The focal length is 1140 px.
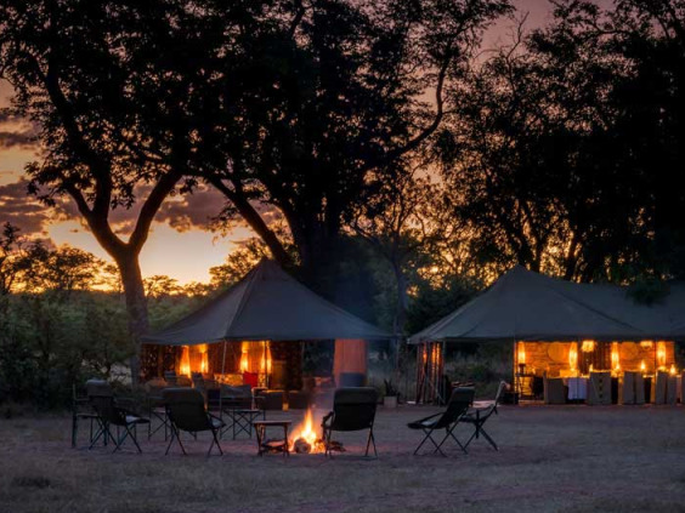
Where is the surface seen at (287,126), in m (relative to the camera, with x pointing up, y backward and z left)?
(2.86, -25.08, 1.22)

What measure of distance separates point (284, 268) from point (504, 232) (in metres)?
5.85

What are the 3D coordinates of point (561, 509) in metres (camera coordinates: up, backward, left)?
(-1.71, -7.67, -1.48)

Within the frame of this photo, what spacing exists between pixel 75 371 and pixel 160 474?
10334 mm

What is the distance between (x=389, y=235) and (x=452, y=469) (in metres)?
27.6

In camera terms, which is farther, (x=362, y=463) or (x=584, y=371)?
(x=584, y=371)

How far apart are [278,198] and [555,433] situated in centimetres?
1382

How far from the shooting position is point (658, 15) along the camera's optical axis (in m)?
26.1

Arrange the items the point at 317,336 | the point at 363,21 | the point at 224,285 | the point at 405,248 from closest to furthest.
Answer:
the point at 317,336 → the point at 363,21 → the point at 405,248 → the point at 224,285

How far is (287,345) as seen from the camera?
26.1 metres

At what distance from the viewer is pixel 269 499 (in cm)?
844

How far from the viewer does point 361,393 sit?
461 inches

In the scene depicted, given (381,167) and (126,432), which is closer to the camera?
(126,432)

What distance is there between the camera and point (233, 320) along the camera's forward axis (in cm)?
2186

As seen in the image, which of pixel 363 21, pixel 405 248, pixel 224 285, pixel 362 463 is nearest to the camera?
pixel 362 463

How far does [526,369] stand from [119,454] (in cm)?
1666

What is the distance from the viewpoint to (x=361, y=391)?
38.4 feet

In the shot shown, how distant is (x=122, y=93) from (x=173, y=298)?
162 ft

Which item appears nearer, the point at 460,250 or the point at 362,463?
the point at 362,463

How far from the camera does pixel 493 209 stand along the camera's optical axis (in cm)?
2927

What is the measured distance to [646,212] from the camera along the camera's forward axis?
26.8 m

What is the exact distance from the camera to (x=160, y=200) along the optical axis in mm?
25877

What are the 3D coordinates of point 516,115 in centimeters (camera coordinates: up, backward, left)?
(350, -2820, -433)
